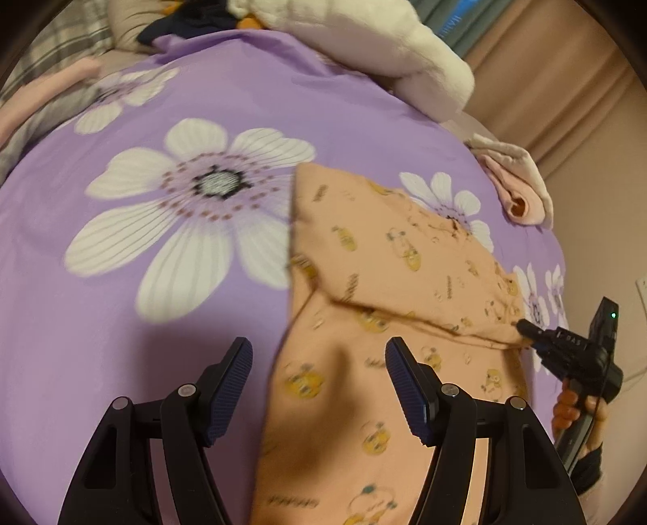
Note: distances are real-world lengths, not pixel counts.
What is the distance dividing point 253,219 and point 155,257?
0.277 ft

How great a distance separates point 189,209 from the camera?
6.80 inches

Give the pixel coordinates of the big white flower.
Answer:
(194, 218)

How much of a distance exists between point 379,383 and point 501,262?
382 mm

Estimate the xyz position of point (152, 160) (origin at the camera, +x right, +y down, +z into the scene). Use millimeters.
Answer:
(-161, -111, 177)

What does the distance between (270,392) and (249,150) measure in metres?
0.23

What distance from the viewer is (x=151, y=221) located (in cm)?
15.3

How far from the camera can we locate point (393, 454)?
141 mm

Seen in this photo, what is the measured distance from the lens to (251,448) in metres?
0.11

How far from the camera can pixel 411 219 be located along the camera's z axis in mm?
280

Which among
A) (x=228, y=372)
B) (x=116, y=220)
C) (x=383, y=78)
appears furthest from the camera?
(x=383, y=78)

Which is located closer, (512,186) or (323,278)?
(323,278)

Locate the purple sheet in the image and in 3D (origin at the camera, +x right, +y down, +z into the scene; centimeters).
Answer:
(121, 343), at (-11.9, 3.9, 10.9)

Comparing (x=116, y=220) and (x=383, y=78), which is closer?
(x=116, y=220)

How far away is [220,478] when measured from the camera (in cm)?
9.7

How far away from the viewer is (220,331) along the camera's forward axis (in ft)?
0.47

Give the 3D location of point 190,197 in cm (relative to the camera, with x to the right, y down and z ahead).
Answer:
(-10.9, -6.6, 17.8)

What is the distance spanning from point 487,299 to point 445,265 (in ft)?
0.29

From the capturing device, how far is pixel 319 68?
32.7 cm
